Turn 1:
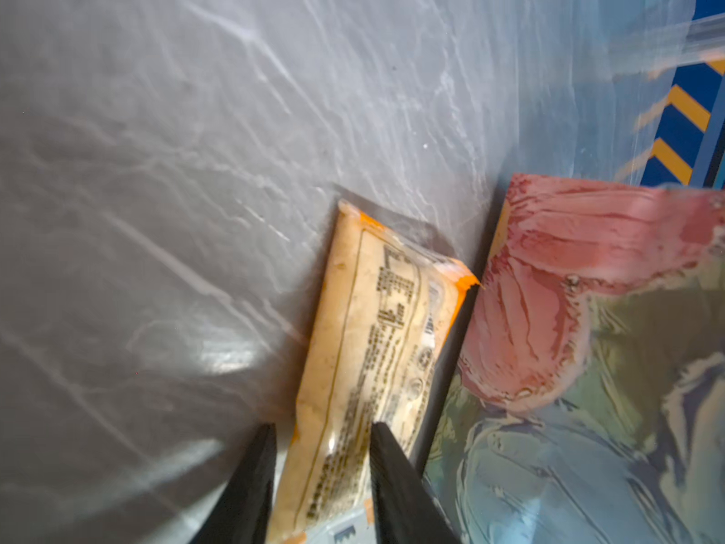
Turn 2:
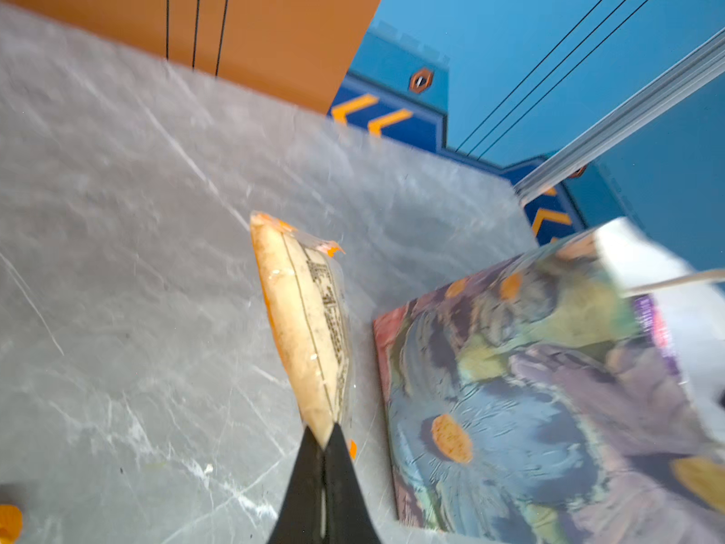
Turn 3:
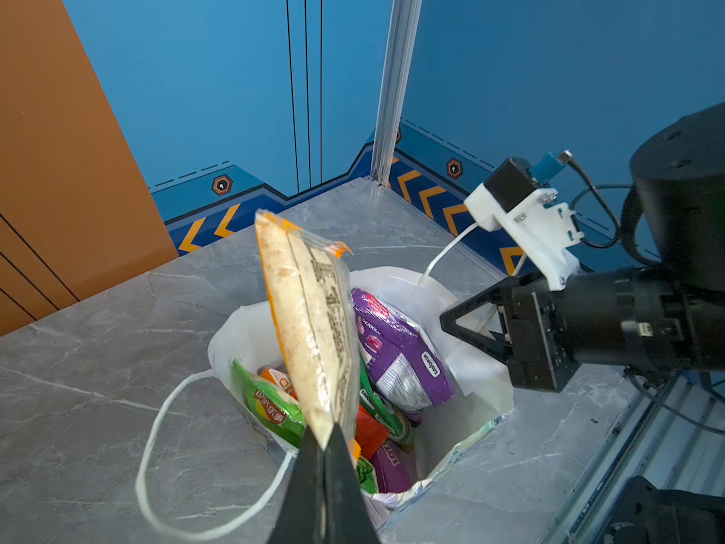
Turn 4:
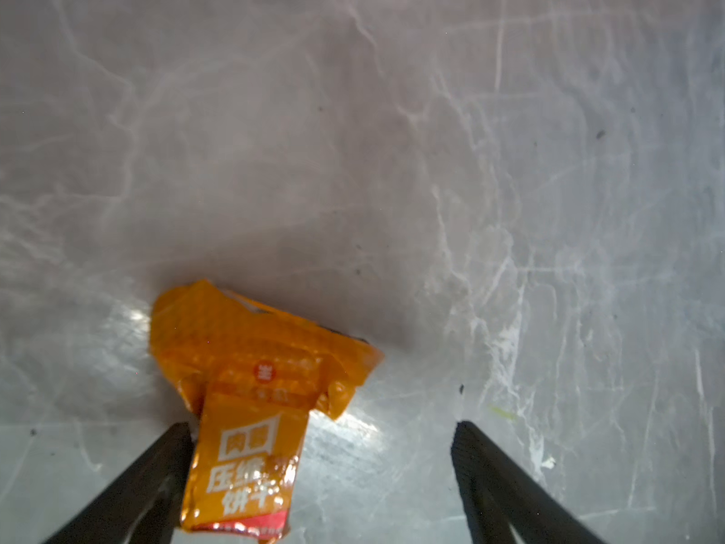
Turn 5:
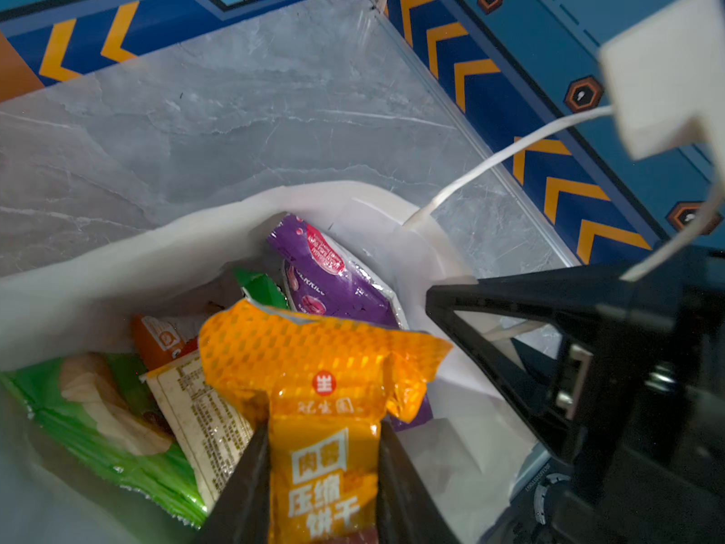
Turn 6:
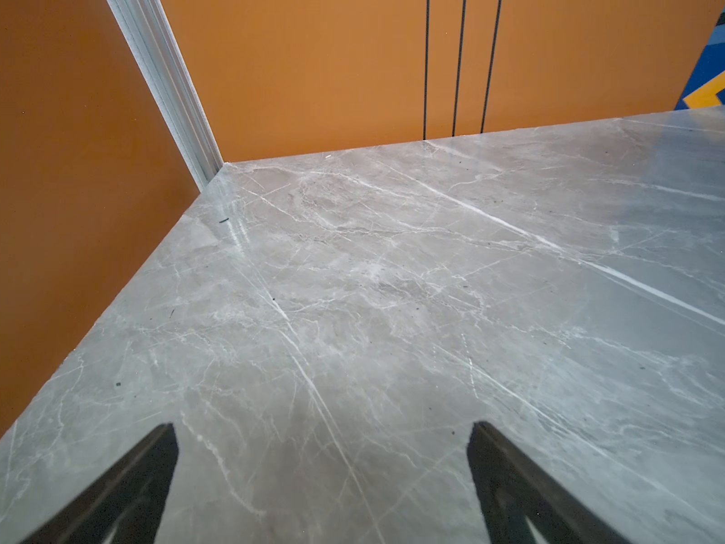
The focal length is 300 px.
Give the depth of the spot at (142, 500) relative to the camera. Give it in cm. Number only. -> 7.0
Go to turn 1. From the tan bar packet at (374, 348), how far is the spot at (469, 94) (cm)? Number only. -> 10.7
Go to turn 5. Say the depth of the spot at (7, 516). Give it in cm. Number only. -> 10.0
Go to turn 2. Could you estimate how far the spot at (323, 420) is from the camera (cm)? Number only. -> 8.2
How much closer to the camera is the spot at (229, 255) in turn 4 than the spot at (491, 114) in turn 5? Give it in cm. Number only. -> 47.7
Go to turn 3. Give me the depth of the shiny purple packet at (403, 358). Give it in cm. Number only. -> 32.8
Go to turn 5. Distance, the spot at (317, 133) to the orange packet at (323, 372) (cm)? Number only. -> 43.8
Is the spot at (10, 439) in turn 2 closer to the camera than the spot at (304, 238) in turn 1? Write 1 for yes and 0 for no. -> 0
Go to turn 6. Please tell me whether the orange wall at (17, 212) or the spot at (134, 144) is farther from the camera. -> spot at (134, 144)
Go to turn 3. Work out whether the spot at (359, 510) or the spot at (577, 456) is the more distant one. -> spot at (577, 456)
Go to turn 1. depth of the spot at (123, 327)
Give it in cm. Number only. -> 5.9
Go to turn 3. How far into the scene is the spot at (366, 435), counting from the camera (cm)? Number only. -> 30.7
